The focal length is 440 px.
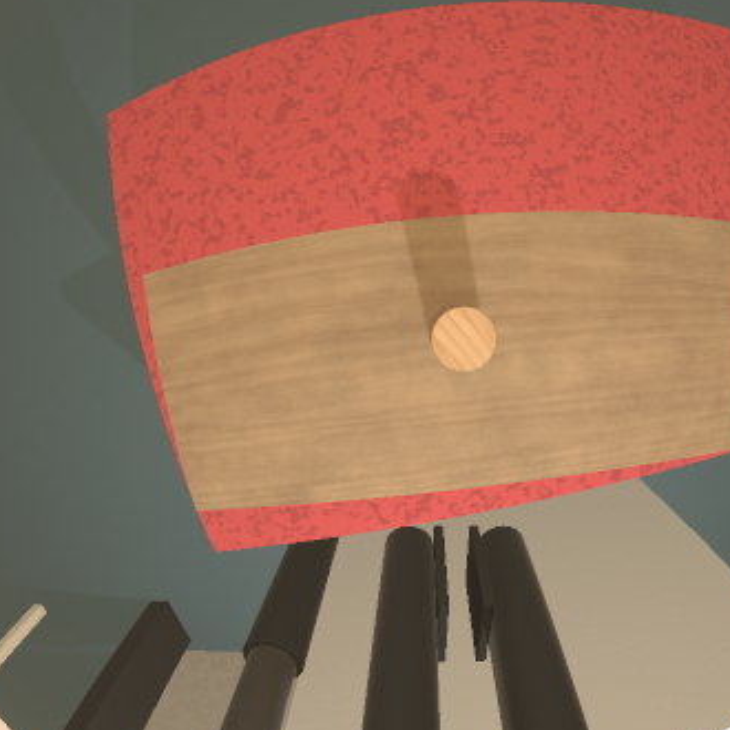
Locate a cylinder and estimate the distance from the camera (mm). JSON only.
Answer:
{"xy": [461, 337], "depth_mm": 341}

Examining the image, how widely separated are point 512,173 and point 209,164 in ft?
0.999

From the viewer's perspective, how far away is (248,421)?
45.3 cm

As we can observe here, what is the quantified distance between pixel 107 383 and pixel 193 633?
40.37 inches

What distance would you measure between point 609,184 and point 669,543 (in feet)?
2.325

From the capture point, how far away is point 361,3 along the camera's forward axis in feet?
3.261

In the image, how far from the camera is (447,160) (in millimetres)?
387

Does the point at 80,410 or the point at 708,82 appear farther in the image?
the point at 80,410

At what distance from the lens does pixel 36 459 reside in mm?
1375

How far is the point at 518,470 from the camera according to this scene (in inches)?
16.93

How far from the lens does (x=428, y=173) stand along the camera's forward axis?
15.42 inches

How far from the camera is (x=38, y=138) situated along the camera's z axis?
1160mm

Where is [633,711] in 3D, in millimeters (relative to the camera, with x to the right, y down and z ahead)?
(342, 444, 358)

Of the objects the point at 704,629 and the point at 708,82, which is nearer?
the point at 708,82

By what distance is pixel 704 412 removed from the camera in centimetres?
39.3

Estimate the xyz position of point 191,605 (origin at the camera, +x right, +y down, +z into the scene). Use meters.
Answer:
(-0.693, 0.878, 1.402)

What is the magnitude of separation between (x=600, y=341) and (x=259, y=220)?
36.3 centimetres
